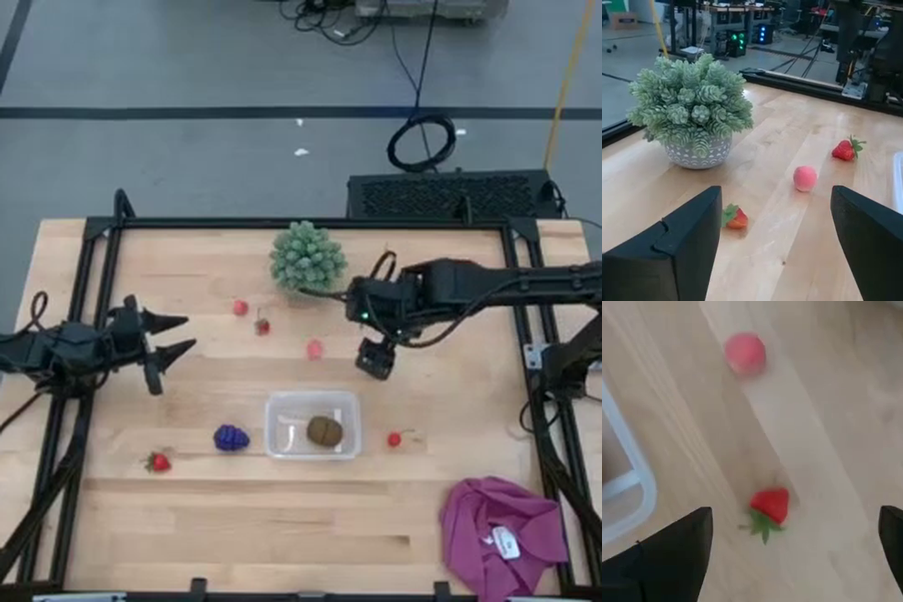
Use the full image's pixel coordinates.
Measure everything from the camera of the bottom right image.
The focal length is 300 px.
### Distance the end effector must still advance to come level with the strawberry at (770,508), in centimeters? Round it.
11

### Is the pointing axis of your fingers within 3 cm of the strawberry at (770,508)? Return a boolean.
false

